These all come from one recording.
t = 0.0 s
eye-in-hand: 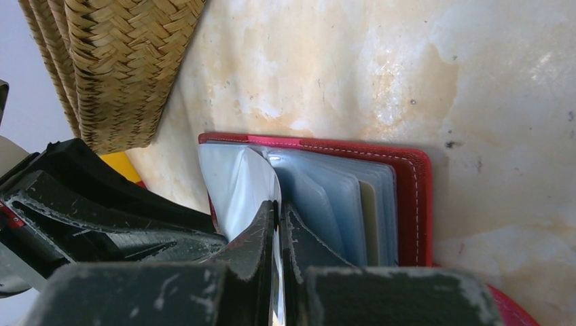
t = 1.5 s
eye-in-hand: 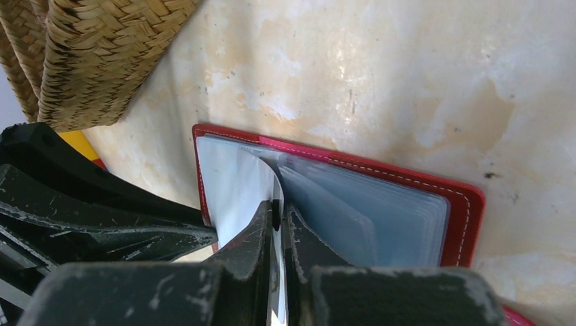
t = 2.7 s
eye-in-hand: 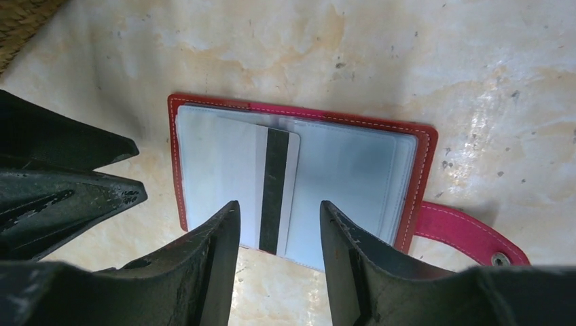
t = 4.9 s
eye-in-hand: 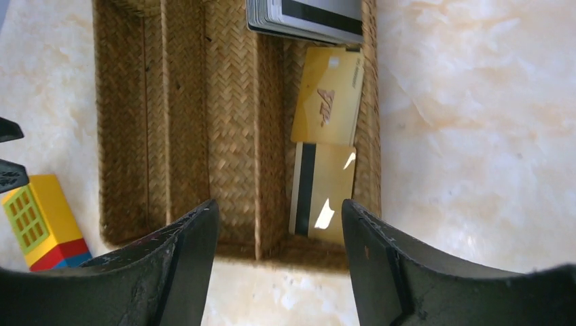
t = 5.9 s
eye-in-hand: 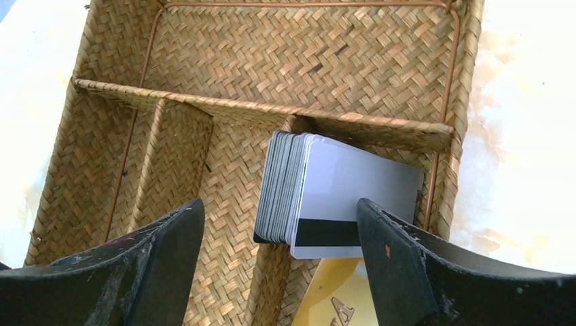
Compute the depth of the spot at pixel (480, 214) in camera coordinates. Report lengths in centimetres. About 17.6 cm
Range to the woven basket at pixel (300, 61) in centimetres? About 22.3 cm
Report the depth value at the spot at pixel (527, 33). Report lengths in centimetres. About 18.1 cm
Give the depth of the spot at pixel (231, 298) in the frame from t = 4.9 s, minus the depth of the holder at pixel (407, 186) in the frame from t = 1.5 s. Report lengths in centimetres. 19.4 cm
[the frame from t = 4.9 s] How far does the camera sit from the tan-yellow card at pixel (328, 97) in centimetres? About 26.2 cm
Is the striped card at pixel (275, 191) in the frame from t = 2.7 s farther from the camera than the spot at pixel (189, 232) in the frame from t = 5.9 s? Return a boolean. True
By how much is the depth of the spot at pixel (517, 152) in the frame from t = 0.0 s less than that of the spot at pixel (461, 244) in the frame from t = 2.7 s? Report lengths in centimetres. 7.9 cm
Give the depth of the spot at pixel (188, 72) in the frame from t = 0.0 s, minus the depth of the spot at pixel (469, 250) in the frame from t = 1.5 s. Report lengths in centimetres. 9.9 cm
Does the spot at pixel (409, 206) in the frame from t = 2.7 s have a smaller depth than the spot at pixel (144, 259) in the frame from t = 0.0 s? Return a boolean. True
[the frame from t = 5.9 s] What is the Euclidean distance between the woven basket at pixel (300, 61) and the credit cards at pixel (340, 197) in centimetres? About 12.5 cm
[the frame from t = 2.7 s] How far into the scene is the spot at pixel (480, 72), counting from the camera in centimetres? About 13.0 cm
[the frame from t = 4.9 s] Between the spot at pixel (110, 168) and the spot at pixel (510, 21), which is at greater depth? The spot at pixel (110, 168)
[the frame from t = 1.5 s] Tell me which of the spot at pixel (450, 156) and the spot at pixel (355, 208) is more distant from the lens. The spot at pixel (355, 208)
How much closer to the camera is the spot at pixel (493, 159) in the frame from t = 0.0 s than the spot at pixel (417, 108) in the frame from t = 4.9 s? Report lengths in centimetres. 16.3 cm
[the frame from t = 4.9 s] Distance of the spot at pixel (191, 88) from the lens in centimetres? About 28.7 cm
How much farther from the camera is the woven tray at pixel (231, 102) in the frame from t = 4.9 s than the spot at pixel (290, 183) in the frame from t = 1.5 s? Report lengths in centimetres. 15.5 cm
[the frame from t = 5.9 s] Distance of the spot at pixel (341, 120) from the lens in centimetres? About 15.0 cm
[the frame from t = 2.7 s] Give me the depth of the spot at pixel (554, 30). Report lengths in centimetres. About 11.6 cm
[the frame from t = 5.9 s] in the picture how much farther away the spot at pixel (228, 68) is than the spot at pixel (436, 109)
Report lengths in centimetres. About 5.3 cm
